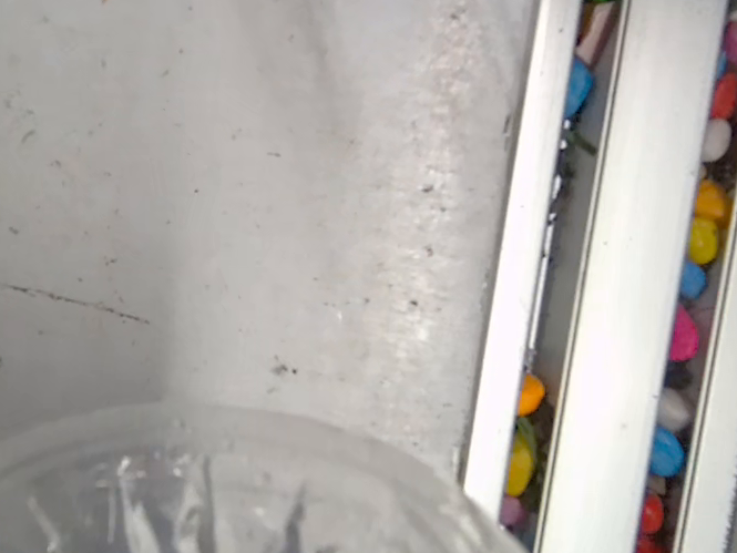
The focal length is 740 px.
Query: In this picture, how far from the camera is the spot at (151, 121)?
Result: 149 millimetres.
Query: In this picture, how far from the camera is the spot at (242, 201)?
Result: 155 millimetres.
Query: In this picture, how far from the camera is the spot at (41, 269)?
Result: 146 millimetres.
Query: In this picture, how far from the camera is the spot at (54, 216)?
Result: 146 millimetres.
